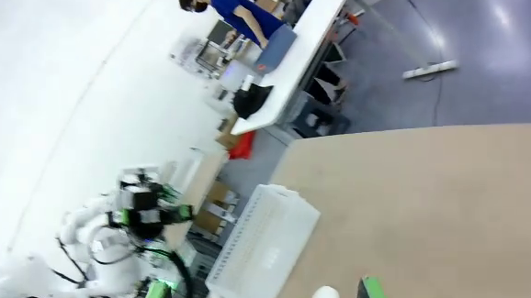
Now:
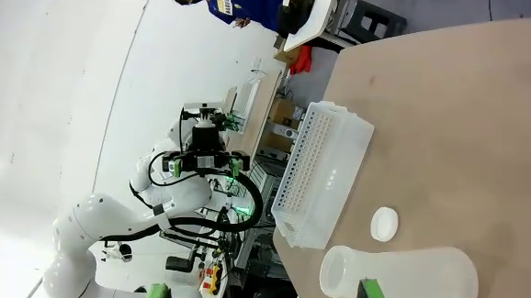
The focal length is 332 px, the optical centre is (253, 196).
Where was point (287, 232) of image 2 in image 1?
out of view
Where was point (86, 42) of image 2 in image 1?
[42, 83]
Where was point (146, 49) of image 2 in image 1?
[96, 106]
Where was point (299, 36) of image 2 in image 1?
[251, 122]
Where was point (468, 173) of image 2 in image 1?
[411, 256]
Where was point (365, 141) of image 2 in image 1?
[309, 225]
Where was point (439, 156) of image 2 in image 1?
[383, 241]
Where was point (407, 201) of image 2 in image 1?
[349, 280]
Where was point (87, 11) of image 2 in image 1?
[52, 52]
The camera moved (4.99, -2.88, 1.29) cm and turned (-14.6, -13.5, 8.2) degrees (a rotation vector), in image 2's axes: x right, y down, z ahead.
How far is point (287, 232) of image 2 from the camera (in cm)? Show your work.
In image 1: out of view, so can't triangulate
Depth by eye ≈ 70.3 cm
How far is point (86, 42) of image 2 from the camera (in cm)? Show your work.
In image 1: (42, 83)
Lens distortion: too large to triangulate
Depth by eye ≈ 364.1 cm
